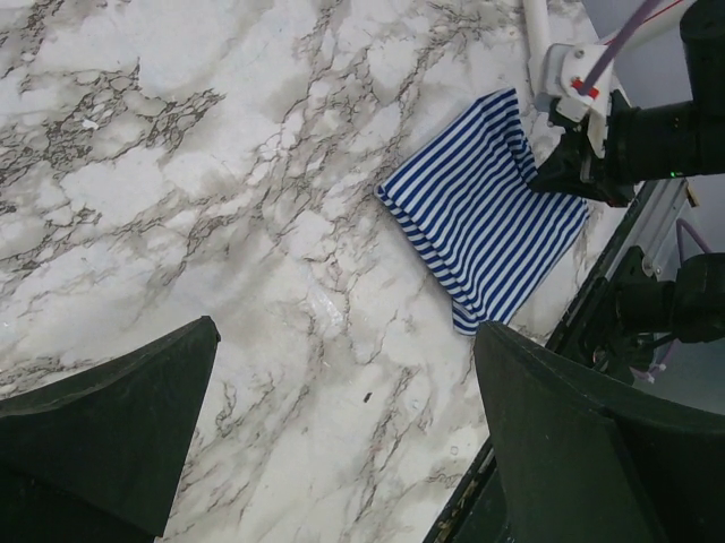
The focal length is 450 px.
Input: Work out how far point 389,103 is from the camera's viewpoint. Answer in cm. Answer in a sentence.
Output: From the viewpoint of this photo, point 389,103 is 40.5 centimeters away.
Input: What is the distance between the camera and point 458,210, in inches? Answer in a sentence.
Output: Point 458,210 lies at roughly 16.6 inches from the camera.
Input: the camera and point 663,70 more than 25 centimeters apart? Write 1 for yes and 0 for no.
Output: 1
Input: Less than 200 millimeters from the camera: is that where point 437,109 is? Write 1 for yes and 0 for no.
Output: 0
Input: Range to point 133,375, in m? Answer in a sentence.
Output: From the lens, point 133,375 is about 0.094 meters away.
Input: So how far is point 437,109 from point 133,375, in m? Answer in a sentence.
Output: Taking depth into account, point 437,109 and point 133,375 are 0.410 meters apart.
